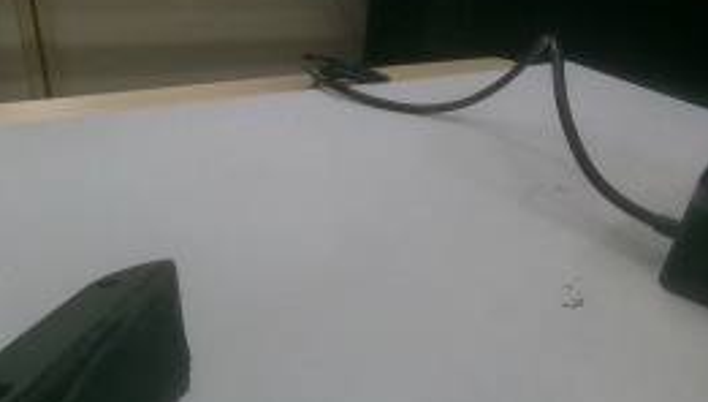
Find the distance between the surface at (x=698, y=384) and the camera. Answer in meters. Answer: 0.221 m.
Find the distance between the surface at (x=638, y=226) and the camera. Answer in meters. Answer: 0.338 m.
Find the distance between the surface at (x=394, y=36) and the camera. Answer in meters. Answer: 1.628 m.
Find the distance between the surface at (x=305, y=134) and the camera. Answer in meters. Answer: 0.417 m.
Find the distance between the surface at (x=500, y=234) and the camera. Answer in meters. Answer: 0.315 m.
